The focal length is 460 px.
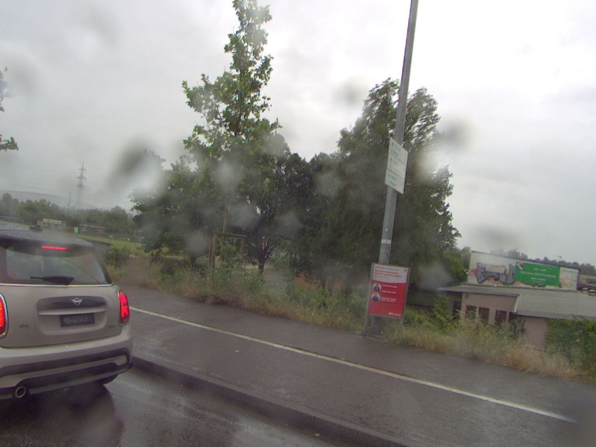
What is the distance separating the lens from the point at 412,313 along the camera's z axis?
31.9 feet

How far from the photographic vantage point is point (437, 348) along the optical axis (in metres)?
7.77

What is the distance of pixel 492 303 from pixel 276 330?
3222 centimetres

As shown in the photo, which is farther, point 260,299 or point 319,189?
point 319,189

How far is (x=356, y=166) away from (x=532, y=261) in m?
28.7

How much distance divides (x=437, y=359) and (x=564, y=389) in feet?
5.26

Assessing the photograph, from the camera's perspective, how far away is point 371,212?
1347 inches

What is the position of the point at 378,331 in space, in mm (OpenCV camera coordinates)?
(1414, 1857, 8229)

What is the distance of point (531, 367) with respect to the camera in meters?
7.19

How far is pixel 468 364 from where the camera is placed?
7.08 metres

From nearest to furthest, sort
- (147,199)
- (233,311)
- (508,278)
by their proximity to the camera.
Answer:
(233,311)
(147,199)
(508,278)

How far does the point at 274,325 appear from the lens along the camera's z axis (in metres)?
7.92

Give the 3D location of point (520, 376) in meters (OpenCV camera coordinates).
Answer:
(3.13, 2.09, 6.74)

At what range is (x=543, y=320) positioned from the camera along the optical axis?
57.2 feet

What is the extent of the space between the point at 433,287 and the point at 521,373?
50.9m

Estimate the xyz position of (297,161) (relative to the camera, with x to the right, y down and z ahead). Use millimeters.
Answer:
(-162, -5181, 40370)

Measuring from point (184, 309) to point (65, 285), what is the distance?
5053 mm

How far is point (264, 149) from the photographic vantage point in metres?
12.7

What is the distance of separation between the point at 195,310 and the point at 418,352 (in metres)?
3.98

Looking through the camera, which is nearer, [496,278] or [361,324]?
[361,324]

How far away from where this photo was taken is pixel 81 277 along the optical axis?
368 centimetres

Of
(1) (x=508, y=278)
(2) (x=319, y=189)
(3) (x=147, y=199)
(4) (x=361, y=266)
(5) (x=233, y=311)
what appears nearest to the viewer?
(5) (x=233, y=311)

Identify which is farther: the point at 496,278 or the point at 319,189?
the point at 496,278
